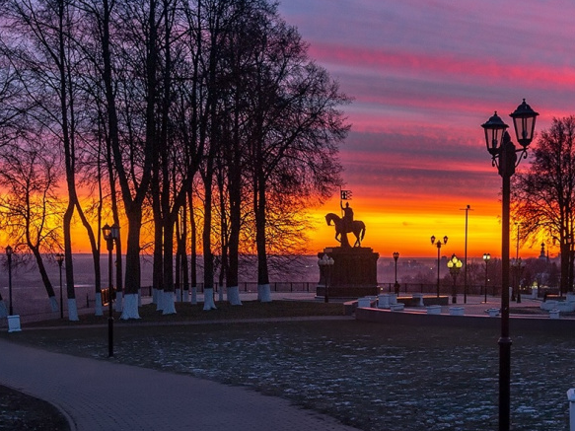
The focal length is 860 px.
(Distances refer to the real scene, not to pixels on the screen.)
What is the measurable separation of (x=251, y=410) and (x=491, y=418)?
354 centimetres

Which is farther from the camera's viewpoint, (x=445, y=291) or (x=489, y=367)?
(x=445, y=291)

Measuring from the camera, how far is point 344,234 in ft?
177

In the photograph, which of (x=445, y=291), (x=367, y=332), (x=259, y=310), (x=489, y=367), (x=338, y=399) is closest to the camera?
(x=338, y=399)

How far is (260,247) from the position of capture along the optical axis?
141 feet

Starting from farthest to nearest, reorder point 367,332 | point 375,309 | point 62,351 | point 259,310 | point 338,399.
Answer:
point 259,310 → point 375,309 → point 367,332 → point 62,351 → point 338,399

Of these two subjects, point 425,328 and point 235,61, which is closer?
point 425,328

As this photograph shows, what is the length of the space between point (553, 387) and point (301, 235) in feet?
118

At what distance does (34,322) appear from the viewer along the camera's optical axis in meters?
38.3

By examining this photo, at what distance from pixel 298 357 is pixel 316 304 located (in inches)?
972

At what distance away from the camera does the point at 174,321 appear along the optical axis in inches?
1324

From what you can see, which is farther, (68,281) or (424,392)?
(68,281)

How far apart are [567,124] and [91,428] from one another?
4814 centimetres

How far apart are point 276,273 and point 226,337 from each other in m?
33.5

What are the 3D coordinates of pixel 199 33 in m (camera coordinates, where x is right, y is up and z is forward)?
(-3.68, 7.64, 35.71)

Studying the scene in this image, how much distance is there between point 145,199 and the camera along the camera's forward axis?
42498 mm

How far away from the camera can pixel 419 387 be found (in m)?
15.4

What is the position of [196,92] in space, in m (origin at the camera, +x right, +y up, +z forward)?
(-3.95, 5.36, 37.09)

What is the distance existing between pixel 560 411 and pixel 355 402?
10.1 ft

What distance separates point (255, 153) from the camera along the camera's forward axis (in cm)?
4090

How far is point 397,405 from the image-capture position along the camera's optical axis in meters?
13.3

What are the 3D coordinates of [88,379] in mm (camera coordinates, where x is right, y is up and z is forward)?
(-4030, -3312, 17216)

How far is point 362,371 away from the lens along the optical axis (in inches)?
703
